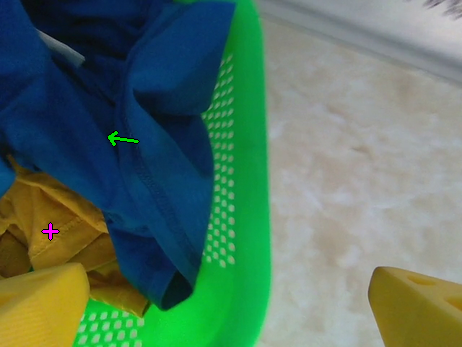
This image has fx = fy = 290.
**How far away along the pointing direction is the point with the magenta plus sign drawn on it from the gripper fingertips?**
78 mm.

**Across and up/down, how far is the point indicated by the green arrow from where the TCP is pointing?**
Left 68 mm, up 21 mm.

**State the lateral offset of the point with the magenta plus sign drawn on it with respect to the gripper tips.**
Left 115 mm.

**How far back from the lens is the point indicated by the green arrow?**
162 mm.

